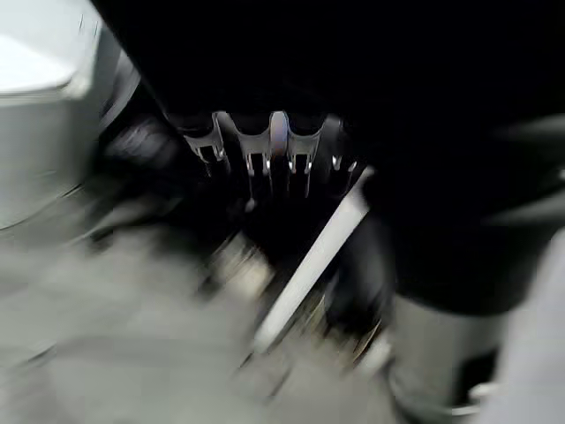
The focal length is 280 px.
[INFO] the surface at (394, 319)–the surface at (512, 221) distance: 9.9 cm
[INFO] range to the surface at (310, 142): 17.0 cm
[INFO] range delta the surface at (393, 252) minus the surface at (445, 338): -5.3 cm
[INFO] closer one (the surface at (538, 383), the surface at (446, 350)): The surface at (446, 350)
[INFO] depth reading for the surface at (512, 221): 6.3 cm
